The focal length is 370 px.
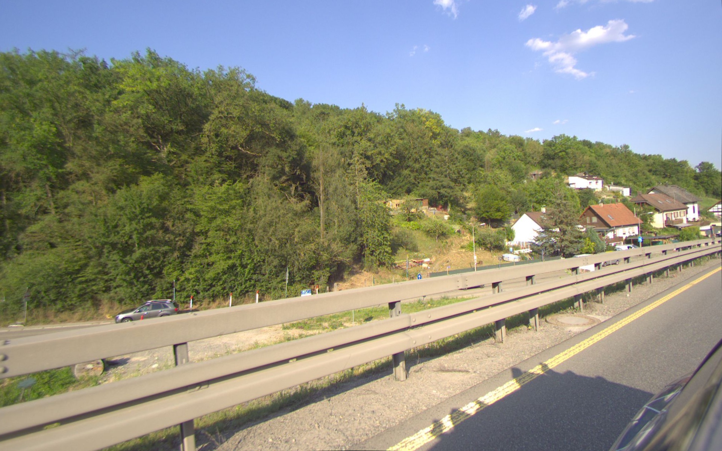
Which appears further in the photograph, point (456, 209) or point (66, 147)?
point (456, 209)

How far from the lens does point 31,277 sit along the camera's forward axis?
32.4 meters

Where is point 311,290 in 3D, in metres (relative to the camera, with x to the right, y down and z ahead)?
(-4.71, 7.12, 39.76)

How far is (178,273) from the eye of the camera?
113ft

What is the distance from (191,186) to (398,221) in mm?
36756

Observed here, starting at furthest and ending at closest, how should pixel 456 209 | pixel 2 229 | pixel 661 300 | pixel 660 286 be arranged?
pixel 456 209, pixel 2 229, pixel 660 286, pixel 661 300

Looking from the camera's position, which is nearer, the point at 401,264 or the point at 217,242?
the point at 217,242

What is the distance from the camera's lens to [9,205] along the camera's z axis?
3450cm

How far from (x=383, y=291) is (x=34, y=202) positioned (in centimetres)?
3695

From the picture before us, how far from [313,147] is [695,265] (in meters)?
53.0

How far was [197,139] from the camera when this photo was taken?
5227cm

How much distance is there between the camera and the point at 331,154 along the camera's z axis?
55211 millimetres

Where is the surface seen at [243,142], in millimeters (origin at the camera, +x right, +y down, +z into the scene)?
(-17934, -12084, 59547)

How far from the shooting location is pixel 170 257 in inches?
1339

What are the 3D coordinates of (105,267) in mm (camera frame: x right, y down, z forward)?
(-22760, 4023, 33868)

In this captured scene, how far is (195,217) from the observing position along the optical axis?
35.5m

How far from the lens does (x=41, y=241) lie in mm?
37265

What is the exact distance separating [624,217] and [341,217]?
65209mm

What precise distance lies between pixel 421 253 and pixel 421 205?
554 inches

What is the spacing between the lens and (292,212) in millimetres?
38298

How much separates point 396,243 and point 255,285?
27.9m

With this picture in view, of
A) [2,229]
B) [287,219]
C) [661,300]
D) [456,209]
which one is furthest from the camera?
[456,209]

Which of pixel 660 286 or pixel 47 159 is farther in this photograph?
pixel 47 159
